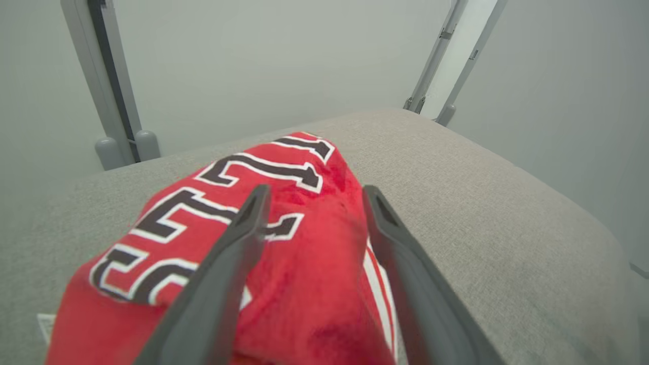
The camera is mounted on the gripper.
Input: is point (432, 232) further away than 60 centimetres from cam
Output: no
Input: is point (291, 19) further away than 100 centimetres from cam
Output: no
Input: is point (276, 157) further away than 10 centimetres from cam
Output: yes
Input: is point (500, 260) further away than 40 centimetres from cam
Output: no
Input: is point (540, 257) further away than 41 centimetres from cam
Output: no
